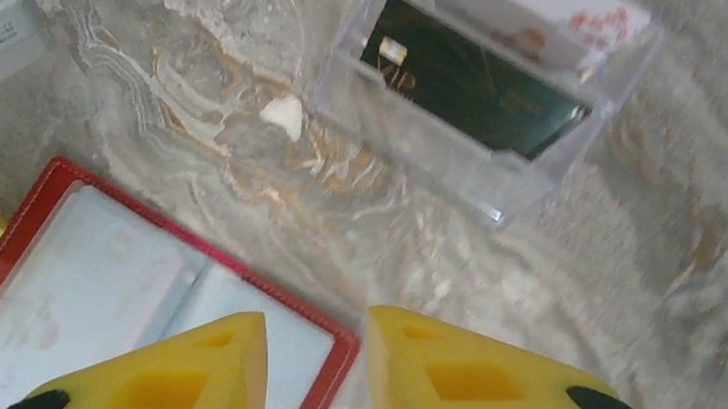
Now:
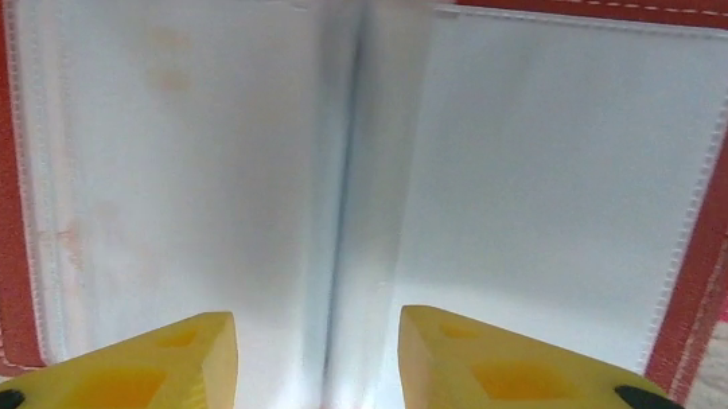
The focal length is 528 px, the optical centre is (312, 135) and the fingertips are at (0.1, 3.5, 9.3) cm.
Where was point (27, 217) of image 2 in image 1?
[3, 285]
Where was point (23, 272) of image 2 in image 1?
out of view
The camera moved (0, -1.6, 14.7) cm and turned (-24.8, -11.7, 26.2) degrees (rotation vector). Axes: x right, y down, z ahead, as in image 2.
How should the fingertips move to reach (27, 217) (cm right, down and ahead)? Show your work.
Same point in image 1: (3, 285)
Lens distortion: small
Corrected for the turn = (3, 285) rotated by (24.8, 11.7, -26.2) degrees = (181, 138)
Parallax in x = 181 - 27 = 154 px
Pixels from centre = 181 - 312 = -131 px
Depth = (focal length · move right - pixels from centre · move ahead) / parallax = (528 · 0 - (-131) · 14.7) / 154 = (0 - (-1925.7)) / 154 = 1925.7 / 154 = 12.5 cm
Right of the camera = (x - centre x) · depth / focal length = (27 - 312) · 12.5 / 528 = -6.7 cm
Down from the camera = (y - centre y) · depth / focal length = (217 - 135) · 12.5 / 528 = 1.9 cm
From the fingertips = (right, down, depth) - fingertips = (-6.7, 1.9, 12.5) - (0.1, 3.5, 9.3) = (-6.8, -1.6, 3.2) cm
If I closed now, would that point be between the fingertips? no
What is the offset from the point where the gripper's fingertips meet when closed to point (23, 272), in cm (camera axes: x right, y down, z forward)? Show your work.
Same point in image 1: out of view, so can't triangulate
Estimated depth ≈ 12.6 cm
Right of the camera = (x - centre x) · depth / focal length = (23 - 312) · 12.6 / 528 = -6.9 cm
Down from the camera = (y - centre y) · depth / focal length = (272 - 135) · 12.6 / 528 = 3.3 cm
From the fingertips = (right, down, depth) - fingertips = (-6.9, 3.3, 12.6) - (0.1, 3.5, 9.3) = (-7.0, -0.2, 3.3) cm
If I closed now, would that point be between the fingertips? no
